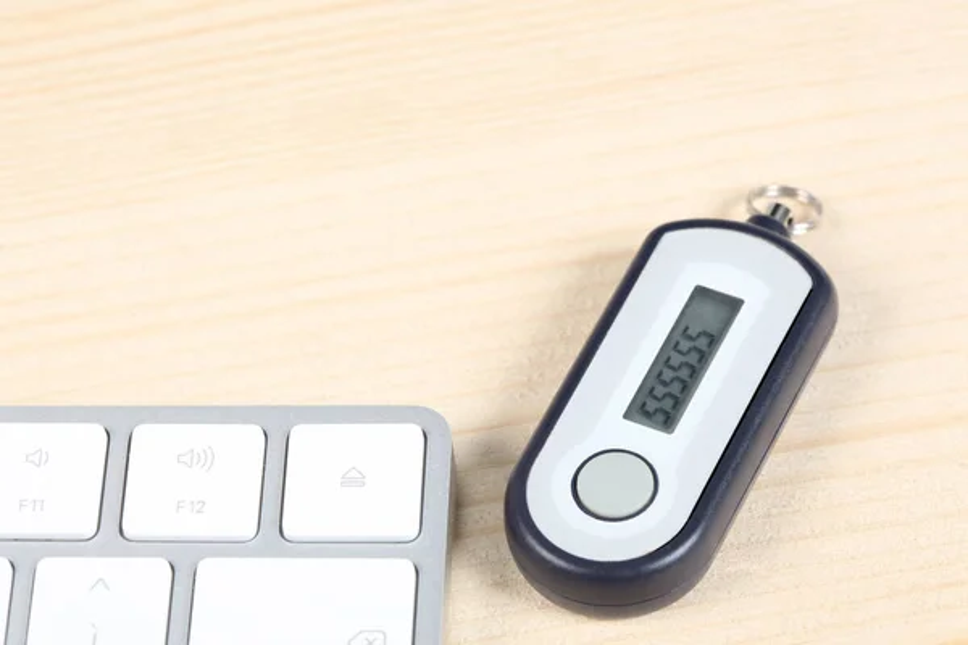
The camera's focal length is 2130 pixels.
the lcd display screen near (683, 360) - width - 6 mm.
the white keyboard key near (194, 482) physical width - 16 mm.
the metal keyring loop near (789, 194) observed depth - 281 mm.
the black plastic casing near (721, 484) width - 25 mm.
